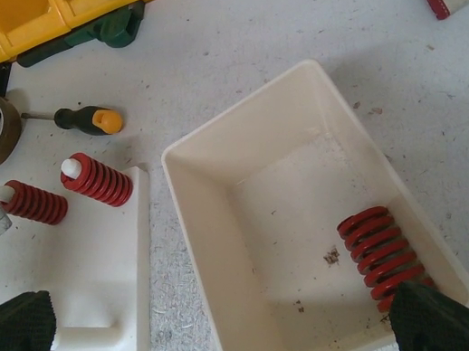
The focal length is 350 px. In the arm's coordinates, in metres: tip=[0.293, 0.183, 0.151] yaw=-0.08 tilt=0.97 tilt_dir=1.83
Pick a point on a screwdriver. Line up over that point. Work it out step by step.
Screwdriver: pixel (91, 119)
Where the gripper would land: (322, 325)
Error right in the image ≈ -0.191 m
Error up in the image ≈ 0.188 m
Image right, in the arm's axes = (cos(yaw), sin(yaw)) = (cos(-0.08), sin(-0.08)) = (0.997, -0.080)
Image up, in the arm's axes = (-sin(yaw), cos(yaw)) = (0.080, 0.997)
Move = error right * image right + error up * image up = -0.191 * (0.997, -0.080) + 0.188 * (0.080, 0.997) = (-0.175, 0.203) m
Goal = tip + move = (0.293, 0.183) + (-0.175, 0.203) = (0.118, 0.386) m
Length of the move = sqrt((-0.175)^2 + 0.203^2) = 0.268 m
Lined up before moving (within 0.02 m)? 0.268 >= 0.02, so no
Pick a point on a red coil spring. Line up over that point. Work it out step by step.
Red coil spring: pixel (100, 181)
Where the gripper would land: (322, 325)
Error right in the image ≈ -0.147 m
Error up in the image ≈ 0.105 m
Image right, in the arm's axes = (cos(yaw), sin(yaw)) = (cos(-0.08), sin(-0.08)) = (0.997, -0.080)
Image up, in the arm's axes = (-sin(yaw), cos(yaw)) = (0.080, 0.997)
Move = error right * image right + error up * image up = -0.147 * (0.997, -0.080) + 0.105 * (0.080, 0.997) = (-0.138, 0.116) m
Goal = tip + move = (0.293, 0.183) + (-0.138, 0.116) = (0.155, 0.299) m
Length of the move = sqrt((-0.138)^2 + 0.116^2) = 0.180 m
Lined up before moving (within 0.02 m)? 0.180 >= 0.02, so no
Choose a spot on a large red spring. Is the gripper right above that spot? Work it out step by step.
Large red spring: pixel (387, 261)
Where the gripper would land: (322, 325)
Error right in the image ≈ 0.043 m
Error up in the image ≈ 0.029 m
Image right, in the arm's axes = (cos(yaw), sin(yaw)) = (cos(-0.08), sin(-0.08)) = (0.997, -0.080)
Image up, in the arm's axes = (-sin(yaw), cos(yaw)) = (0.080, 0.997)
Move = error right * image right + error up * image up = 0.043 * (0.997, -0.080) + 0.029 * (0.080, 0.997) = (0.045, 0.025) m
Goal = tip + move = (0.293, 0.183) + (0.045, 0.025) = (0.338, 0.208) m
Length of the move = sqrt(0.045^2 + 0.025^2) = 0.051 m
Lined up (within 0.02 m)? 0.051 >= 0.02, so no
